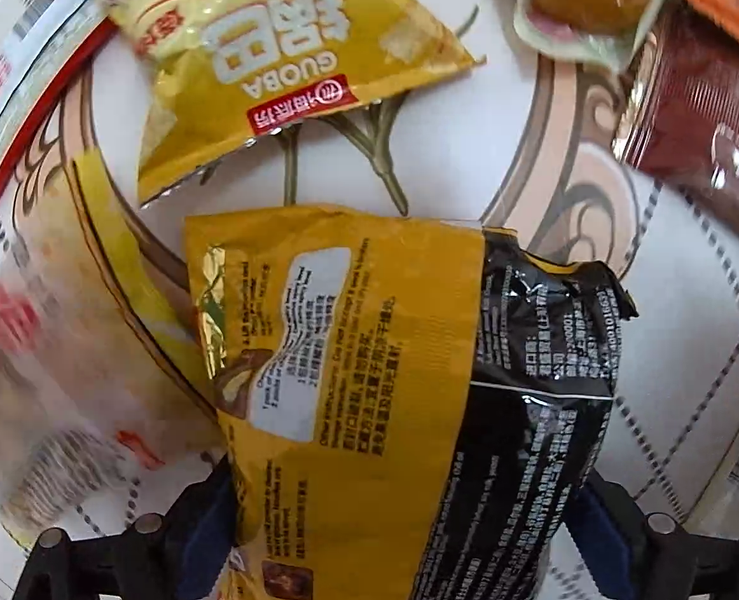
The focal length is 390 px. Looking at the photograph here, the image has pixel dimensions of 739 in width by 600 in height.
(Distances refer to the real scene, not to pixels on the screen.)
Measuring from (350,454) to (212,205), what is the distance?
72 mm

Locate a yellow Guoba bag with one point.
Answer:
[271,60]

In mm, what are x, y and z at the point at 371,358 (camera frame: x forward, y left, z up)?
(67, 0, -10)

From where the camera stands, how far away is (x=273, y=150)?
0.097m

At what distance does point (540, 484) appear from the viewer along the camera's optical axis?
0.210 feet

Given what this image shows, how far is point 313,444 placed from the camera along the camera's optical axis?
0.066 m

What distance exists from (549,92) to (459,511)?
118mm

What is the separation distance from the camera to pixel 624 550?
0.052 metres

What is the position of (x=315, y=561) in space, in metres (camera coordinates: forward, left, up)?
(0.069, 0.013, -0.055)

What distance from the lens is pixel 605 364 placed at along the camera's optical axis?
0.209 feet

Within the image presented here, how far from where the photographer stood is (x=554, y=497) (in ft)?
0.212

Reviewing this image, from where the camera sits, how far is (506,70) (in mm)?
99

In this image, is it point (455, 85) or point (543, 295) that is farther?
point (455, 85)

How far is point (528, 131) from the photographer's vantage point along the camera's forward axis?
0.101 metres

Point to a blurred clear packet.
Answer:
[18,384]

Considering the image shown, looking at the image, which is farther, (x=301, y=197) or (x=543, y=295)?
(x=301, y=197)

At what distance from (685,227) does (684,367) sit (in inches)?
2.09

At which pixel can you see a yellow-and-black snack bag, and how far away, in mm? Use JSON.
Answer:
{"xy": [399, 410], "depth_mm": 65}

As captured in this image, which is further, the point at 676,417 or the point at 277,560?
the point at 676,417

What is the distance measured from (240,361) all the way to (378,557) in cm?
5.0
